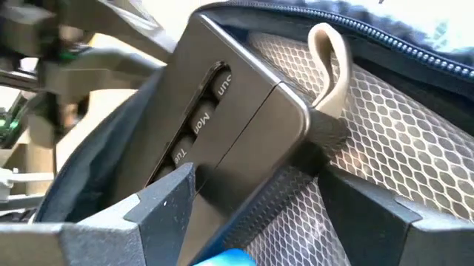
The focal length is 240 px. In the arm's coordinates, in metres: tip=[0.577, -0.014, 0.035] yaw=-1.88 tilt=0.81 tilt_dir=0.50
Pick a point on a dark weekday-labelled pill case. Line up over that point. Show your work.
Dark weekday-labelled pill case: at (229, 120)
Spot straight below the gripper: (259, 174)
Offset right in the picture ≈ -0.006 m
Offset up in the picture ≈ 0.023 m
Picture right, in the arm's axes = (cos(yaw), sin(yaw)) = (cos(-1.88), sin(-1.88)) = (-0.304, -0.953)
Picture up, in the arm's axes = (-sin(yaw), cos(yaw)) = (0.953, -0.304)
Move = offset right × picture right + offset up × picture up = -0.006 × (-0.304, -0.953) + 0.023 × (0.953, -0.304) = (0.024, -0.001) m
New position = tip + move = (0.577, -0.014) + (0.024, -0.001) = (0.601, -0.015) m
Distance to move = √(0.024² + (-0.001)²) = 0.024 m
Already lined up (within 0.02 m)? 0.024 ≥ 0.02, so no
